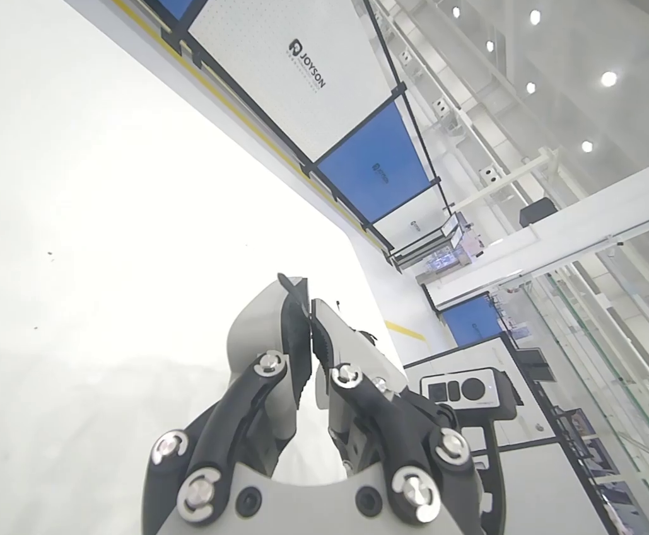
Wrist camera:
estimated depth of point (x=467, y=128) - 5.385 m
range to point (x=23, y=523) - 0.099 m
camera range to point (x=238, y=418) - 0.072 m
